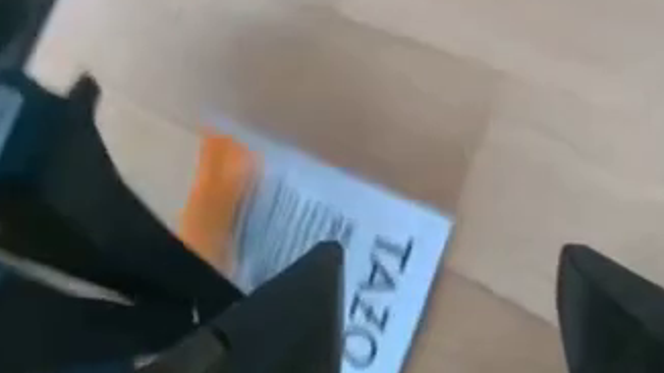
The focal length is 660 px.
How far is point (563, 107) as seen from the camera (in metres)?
0.141

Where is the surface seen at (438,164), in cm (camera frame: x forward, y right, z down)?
(15.8, 2.6, -0.5)

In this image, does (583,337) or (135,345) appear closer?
(583,337)

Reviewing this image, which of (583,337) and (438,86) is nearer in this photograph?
(583,337)

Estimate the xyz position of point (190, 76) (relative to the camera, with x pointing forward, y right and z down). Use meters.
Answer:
(0.212, -0.044, -0.035)

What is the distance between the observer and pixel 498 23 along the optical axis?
0.152m

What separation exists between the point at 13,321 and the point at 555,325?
0.356 feet

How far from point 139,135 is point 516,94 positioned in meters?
0.129

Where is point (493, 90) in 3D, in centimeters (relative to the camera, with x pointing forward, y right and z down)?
(15.1, 3.8, -2.2)

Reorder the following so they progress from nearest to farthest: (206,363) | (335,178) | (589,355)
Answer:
(206,363)
(589,355)
(335,178)

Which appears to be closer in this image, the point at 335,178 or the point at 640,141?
the point at 640,141

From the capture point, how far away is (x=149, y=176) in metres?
0.218

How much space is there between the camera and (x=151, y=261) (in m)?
0.159

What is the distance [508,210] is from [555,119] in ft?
0.075

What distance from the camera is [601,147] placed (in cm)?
13.6

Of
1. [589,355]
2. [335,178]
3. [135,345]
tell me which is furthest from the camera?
[335,178]

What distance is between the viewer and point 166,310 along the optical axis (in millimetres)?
161

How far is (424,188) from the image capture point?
160 millimetres

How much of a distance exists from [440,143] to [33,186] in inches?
3.48

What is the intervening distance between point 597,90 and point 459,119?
0.033 m

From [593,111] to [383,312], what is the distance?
6.9cm

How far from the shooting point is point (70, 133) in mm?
144

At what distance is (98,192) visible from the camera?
0.151 m
